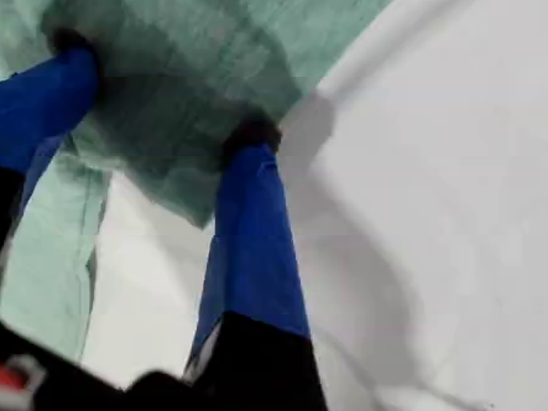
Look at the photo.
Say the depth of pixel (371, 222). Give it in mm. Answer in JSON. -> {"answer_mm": 219}
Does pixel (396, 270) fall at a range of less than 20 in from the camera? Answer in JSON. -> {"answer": true}
